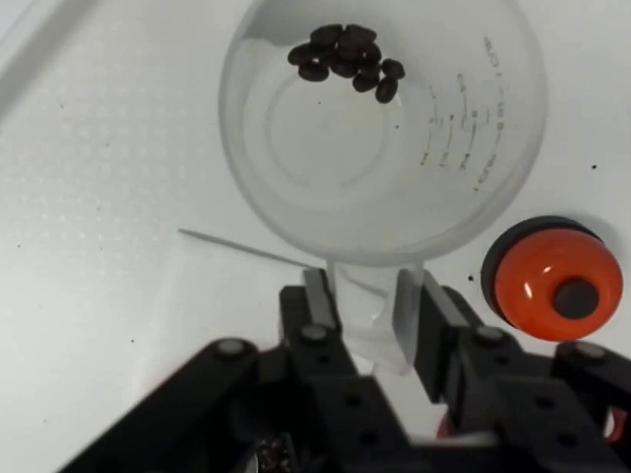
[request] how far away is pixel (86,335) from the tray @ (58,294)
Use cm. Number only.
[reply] 3.4
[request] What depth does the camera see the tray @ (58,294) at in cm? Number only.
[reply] 35.8
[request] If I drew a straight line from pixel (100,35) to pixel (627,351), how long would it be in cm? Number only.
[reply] 37.3
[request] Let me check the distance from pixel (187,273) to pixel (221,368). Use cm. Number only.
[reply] 25.0
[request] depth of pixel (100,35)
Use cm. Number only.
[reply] 31.9
